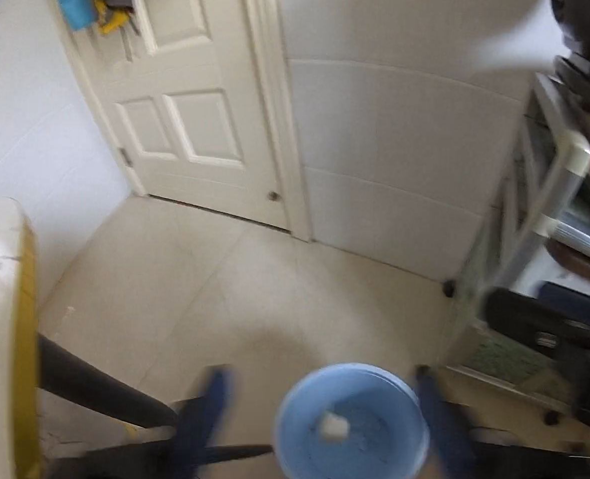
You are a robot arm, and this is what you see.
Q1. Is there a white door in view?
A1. Yes.

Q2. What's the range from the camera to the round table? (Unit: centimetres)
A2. I can't see the round table here.

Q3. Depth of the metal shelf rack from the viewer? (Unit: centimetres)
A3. Somewhere near 21.1 cm.

